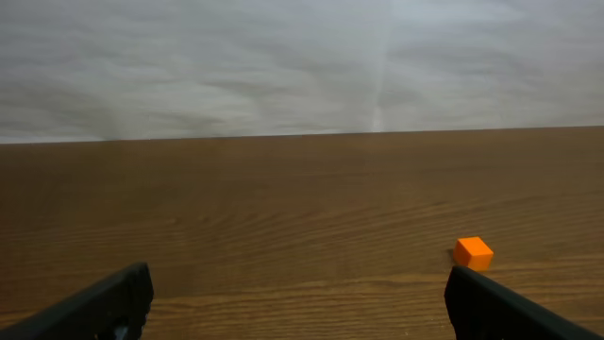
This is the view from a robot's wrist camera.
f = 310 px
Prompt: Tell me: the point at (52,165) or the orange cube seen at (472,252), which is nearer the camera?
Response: orange cube seen at (472,252)

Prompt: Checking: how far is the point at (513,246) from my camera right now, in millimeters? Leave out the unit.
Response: 361

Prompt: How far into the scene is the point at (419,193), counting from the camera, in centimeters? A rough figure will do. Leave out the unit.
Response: 46

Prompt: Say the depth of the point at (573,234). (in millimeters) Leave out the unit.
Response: 379

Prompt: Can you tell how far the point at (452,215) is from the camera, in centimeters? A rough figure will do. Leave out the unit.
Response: 41

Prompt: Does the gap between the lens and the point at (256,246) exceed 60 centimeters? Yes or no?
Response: no

